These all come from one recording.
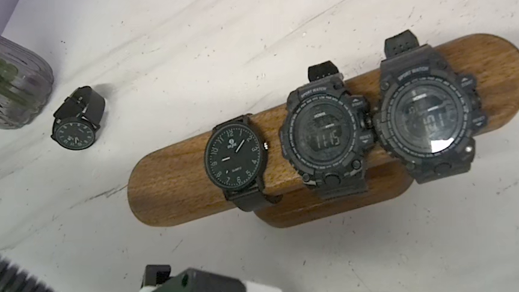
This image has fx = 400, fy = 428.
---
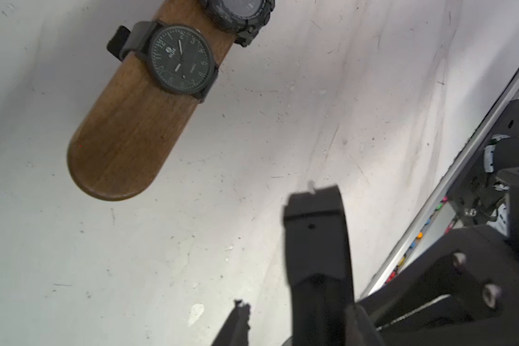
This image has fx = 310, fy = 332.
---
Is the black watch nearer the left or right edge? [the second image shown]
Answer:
left
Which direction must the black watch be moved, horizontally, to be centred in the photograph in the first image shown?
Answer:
left
